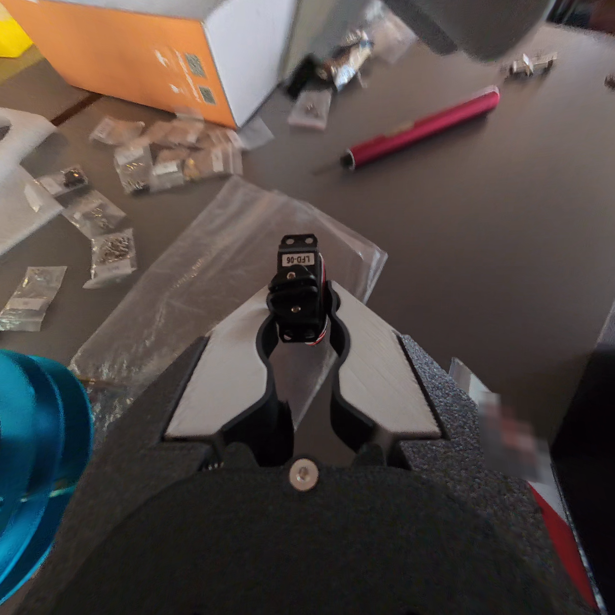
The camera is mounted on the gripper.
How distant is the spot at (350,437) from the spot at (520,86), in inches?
15.9 inches
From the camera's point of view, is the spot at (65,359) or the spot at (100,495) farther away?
the spot at (65,359)
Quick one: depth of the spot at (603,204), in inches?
8.5 inches
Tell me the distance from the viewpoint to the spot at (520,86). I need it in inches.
10.9 inches
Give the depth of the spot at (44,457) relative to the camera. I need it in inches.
4.5 inches
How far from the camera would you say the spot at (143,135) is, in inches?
11.5 inches
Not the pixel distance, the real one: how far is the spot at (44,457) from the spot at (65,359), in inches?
4.7 inches
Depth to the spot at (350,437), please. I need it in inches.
2.9 inches
